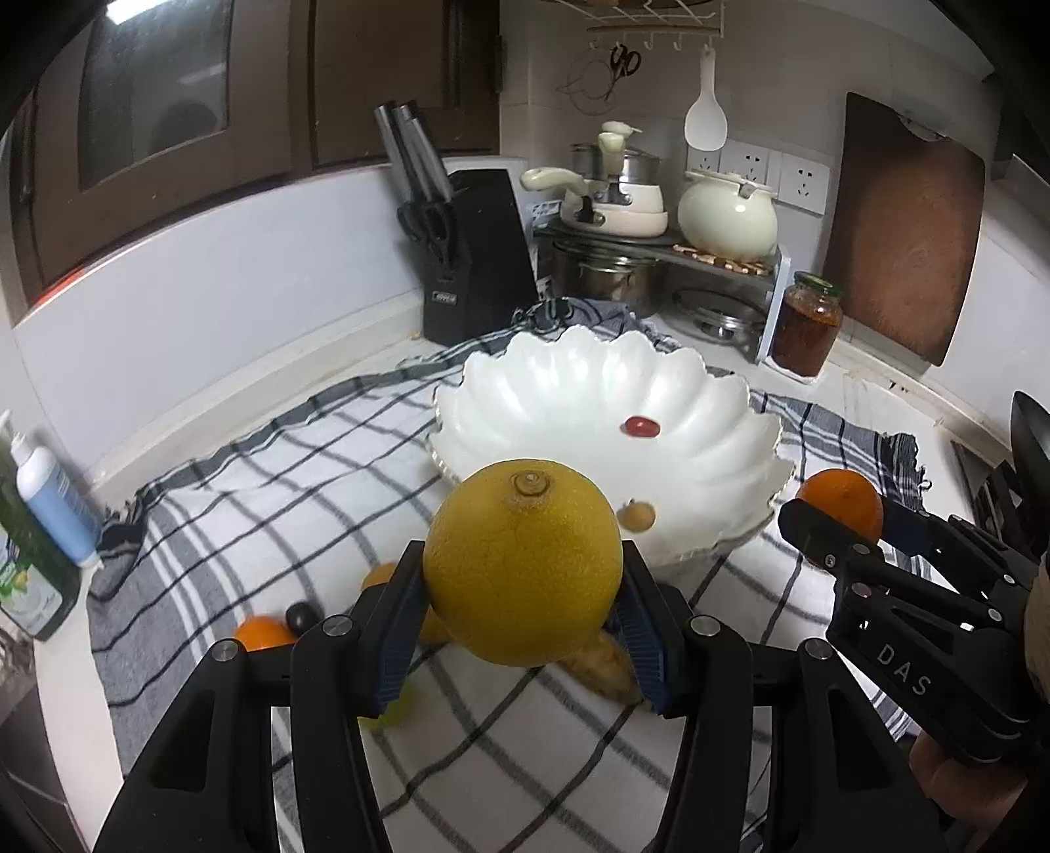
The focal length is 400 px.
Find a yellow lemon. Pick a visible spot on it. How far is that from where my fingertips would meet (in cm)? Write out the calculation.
Where the fingertips would meet: at (519, 551), depth ~ 13.1 cm
Yellow lemon: at (523, 558), depth ~ 8.2 cm
Ahead = object depth - fingertip depth = 8.2 - 13.1 = -4.9 cm
Right of the fingertips ~ 0.1 cm
Down from the fingertips ~ -1.1 cm
Straight-line distance = sqrt(ahead**2 + right**2 + down**2) = sqrt((-4.9)**2 + 0.1**2 + (-1.1)**2) = 5.0 cm
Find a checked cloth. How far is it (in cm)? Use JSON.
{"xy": [508, 759], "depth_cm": 17.3}
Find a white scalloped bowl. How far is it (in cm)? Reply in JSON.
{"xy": [713, 472], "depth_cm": 32.9}
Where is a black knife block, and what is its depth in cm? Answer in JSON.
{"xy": [472, 294], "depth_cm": 47.8}
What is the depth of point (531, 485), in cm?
9.0
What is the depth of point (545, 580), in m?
0.082
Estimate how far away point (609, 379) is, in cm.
41.1
